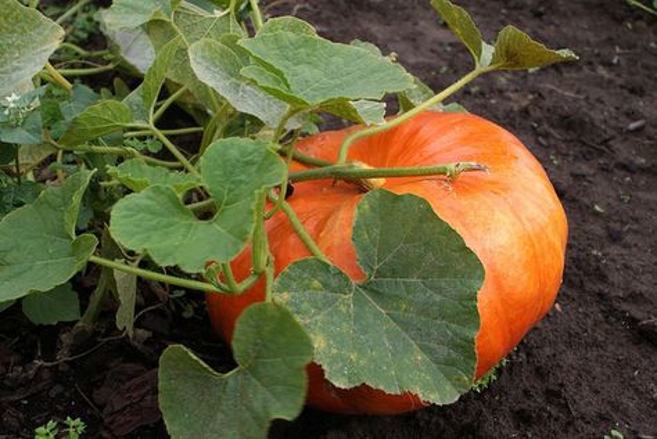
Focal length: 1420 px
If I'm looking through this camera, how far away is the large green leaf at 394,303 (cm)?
About 124.3 centimetres.
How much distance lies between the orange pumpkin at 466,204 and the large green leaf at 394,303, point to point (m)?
About 0.191 metres.
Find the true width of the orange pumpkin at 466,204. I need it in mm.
About 360 millimetres.
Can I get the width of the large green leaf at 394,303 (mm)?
About 183 millimetres.
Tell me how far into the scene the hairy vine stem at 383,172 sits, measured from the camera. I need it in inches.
About 53.5 inches.
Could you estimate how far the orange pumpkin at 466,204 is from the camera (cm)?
About 139.4 centimetres.
